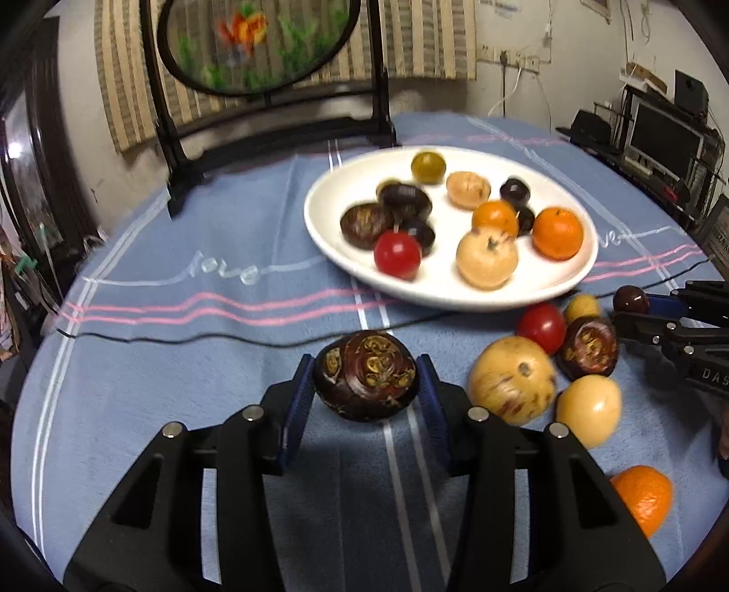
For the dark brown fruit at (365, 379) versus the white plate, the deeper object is the white plate.
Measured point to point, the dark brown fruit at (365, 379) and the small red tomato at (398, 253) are 3 inches apart.
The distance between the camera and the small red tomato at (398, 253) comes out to 7 inches.
